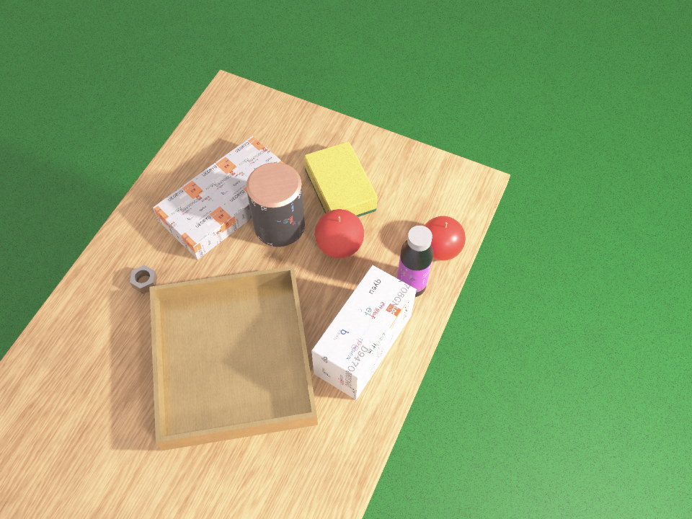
From where this photo was taken, how far away is point x=241, y=140 (centimetres)?
113 centimetres.
dist the can at x=276, y=204 to the sponge at x=340, y=180 (centimetres)?
14 centimetres.
Would the nut at x=140, y=274 be more than 52 centimetres from the camera in this shot?
Yes.
